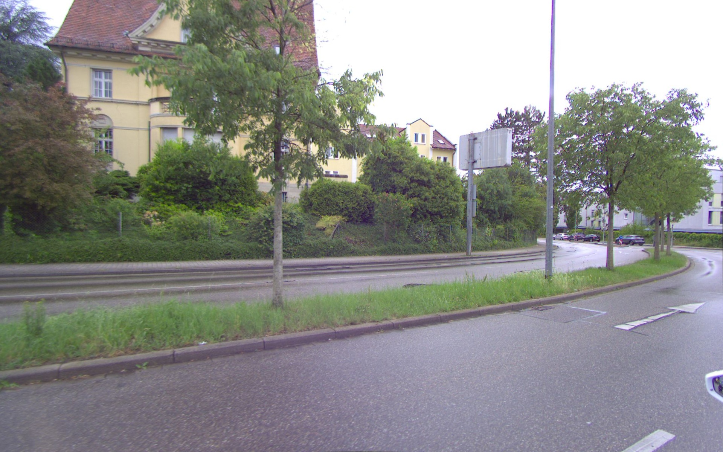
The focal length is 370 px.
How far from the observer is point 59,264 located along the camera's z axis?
11.3m

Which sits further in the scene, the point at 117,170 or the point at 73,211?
the point at 117,170

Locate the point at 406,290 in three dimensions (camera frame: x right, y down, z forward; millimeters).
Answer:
(818, 1161, 7209)

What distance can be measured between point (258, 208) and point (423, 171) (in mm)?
11043

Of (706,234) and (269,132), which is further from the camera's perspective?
(706,234)

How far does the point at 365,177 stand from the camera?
2440cm

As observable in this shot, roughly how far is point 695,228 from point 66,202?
3233 inches

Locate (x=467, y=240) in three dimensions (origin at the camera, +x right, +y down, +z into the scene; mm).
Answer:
(6200, 691, 22268)

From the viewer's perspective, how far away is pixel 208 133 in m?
6.02

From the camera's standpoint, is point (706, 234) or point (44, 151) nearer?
point (44, 151)

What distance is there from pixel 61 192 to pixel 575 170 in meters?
18.1

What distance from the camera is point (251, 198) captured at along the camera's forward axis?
60.8 feet

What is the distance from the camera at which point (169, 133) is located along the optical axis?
838 inches

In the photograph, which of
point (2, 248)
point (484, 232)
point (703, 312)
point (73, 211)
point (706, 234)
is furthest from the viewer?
point (706, 234)

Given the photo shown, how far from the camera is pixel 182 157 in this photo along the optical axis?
1652cm

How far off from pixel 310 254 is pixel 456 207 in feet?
36.3

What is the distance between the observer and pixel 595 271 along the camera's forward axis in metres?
11.7

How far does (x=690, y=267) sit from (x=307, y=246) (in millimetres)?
16700

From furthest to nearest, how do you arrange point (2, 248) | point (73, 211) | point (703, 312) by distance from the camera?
1. point (73, 211)
2. point (2, 248)
3. point (703, 312)

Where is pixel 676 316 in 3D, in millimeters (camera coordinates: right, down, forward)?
(5699, 1535, 6774)

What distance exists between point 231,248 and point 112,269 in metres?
4.40

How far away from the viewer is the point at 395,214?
1982cm

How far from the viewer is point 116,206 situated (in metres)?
14.1
